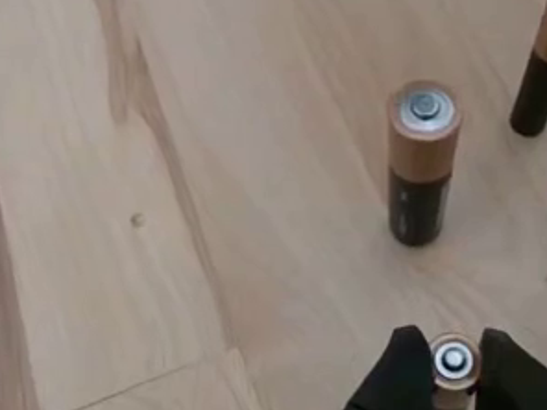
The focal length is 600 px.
For the small copper-topped upright battery near <448, 364> versus the point at <91, 290>, the deeper object is the point at <91, 290>.
For the point at <453, 379> versus the point at <47, 72>, the deeper object is the point at <47, 72>.
For the point at <159, 229> versus the point at <503, 320>, the deeper object is the point at <159, 229>.
In this image, the depth of the point at <130, 135> is roughly eighteen centimetres.
The distance of the small copper-topped upright battery near <448, 364> from the point at <503, 320> is about six centimetres.
The real-world distance between the point at <130, 135> and the point at <453, 379> is approximately twelve centimetres.
